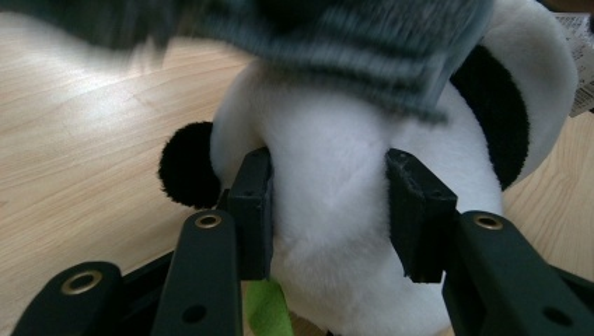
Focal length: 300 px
the panda @ (336, 203) distance from viewpoint: 10 cm.
Distance (the spot at (374, 280), the panda @ (336, 203)): 3 cm.
depth excess of the spot at (583, 146) over the spot at (325, 135): 24 cm.
the spot at (374, 280) distance to camera: 10 cm.
camera range to the spot at (321, 83): 11 cm.
farther from camera (the spot at (534, 231) vs the spot at (591, 170)): The spot at (591, 170).
dist the spot at (534, 231) to the spot at (583, 146): 20 cm.
